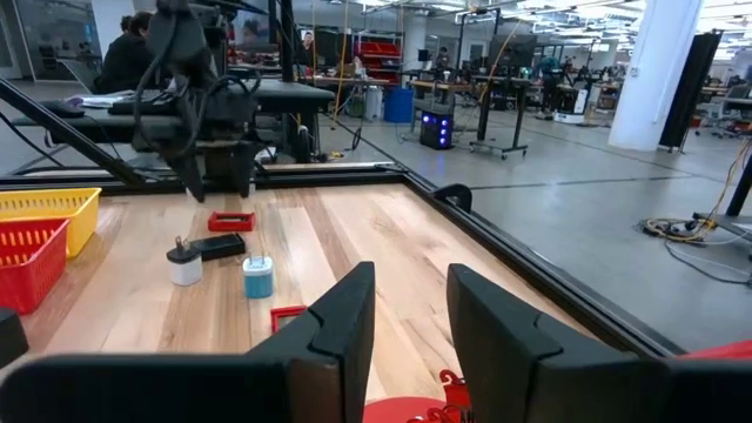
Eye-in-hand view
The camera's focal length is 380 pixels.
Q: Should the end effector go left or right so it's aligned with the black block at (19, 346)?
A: Left.
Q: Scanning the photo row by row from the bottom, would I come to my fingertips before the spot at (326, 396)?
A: No.
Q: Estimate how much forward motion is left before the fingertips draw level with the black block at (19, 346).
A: Roughly 15.4 centimeters.
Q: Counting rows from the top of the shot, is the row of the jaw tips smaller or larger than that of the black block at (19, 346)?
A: Smaller.
